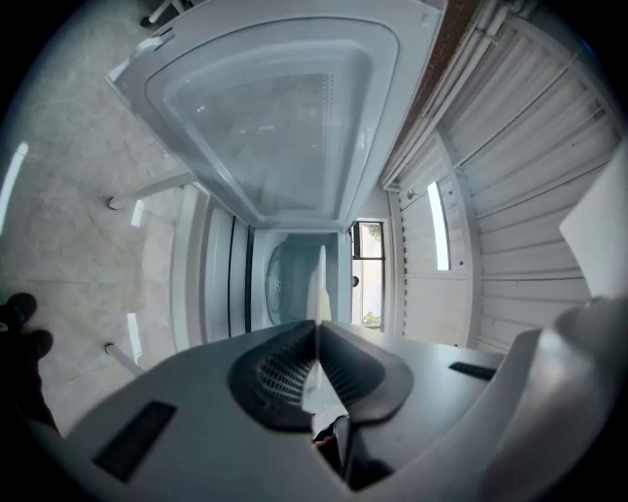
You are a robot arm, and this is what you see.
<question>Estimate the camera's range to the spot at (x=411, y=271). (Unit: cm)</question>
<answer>229 cm</answer>
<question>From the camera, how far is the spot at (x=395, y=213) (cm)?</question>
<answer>264 cm</answer>
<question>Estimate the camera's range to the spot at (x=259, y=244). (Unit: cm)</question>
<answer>30 cm</answer>
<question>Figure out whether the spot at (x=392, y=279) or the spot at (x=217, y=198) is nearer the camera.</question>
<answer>the spot at (x=217, y=198)</answer>
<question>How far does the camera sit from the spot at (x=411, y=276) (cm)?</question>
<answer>229 cm</answer>
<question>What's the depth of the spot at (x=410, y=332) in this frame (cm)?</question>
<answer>213 cm</answer>
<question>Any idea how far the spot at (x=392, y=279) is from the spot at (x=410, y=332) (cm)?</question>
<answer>102 cm</answer>
